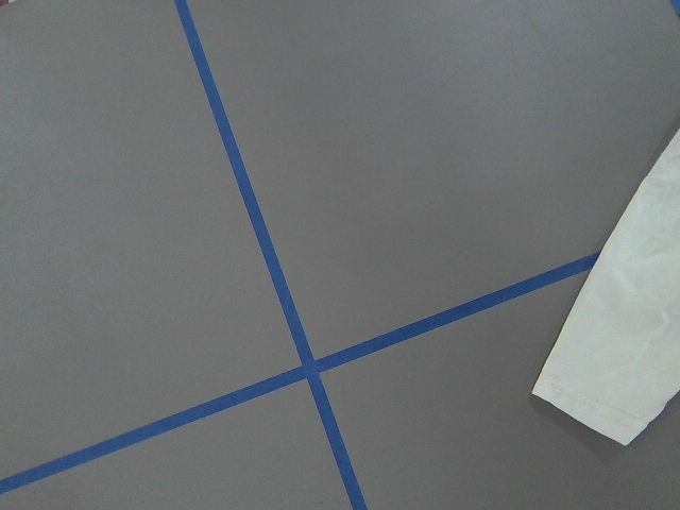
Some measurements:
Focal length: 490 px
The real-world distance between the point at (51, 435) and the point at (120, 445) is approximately 5.5 cm.
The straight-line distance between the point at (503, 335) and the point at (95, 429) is 31.8 cm.
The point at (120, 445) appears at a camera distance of 37.2 cm.
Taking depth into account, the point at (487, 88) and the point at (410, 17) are 9.1 cm apart.
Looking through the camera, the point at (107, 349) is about 38.4 cm away.
